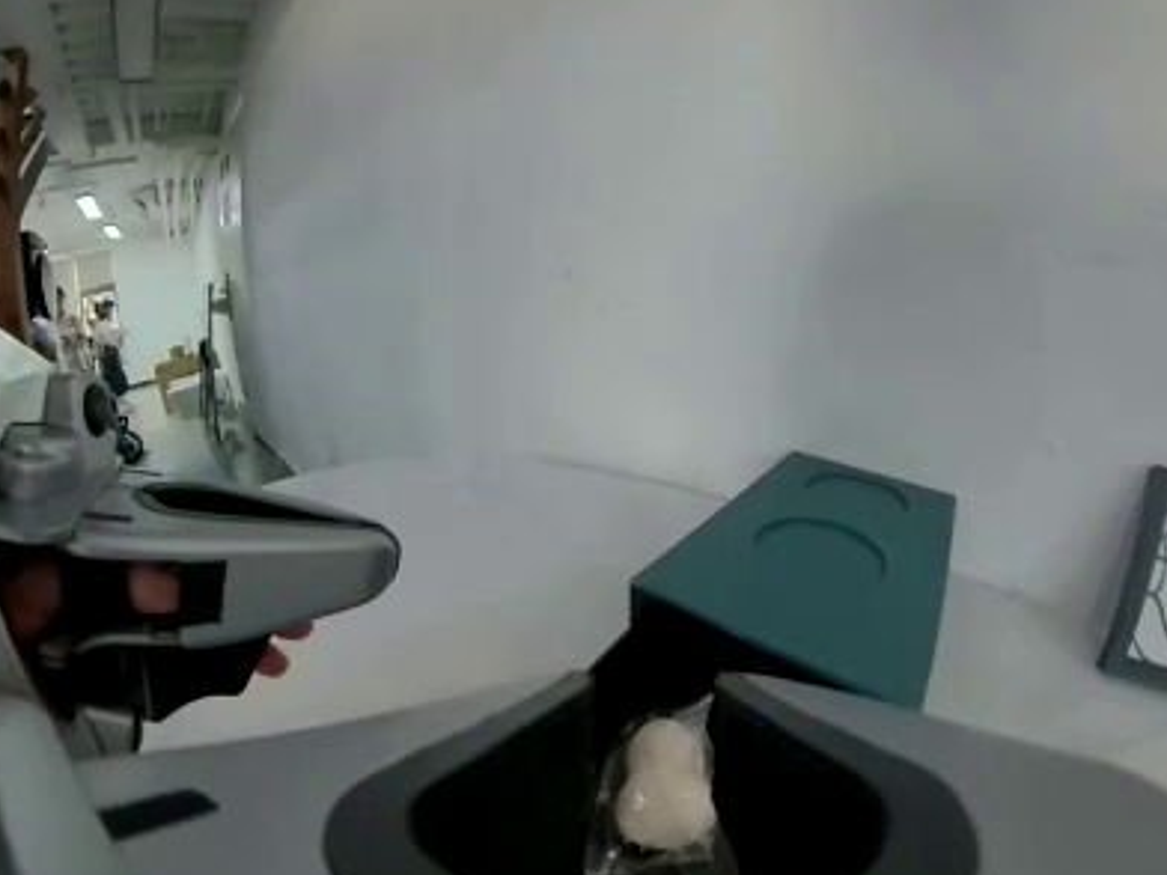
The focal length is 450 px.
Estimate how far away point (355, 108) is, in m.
0.725
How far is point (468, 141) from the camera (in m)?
0.545
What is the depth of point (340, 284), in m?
0.936
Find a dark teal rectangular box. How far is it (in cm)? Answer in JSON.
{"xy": [808, 566], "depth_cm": 24.5}
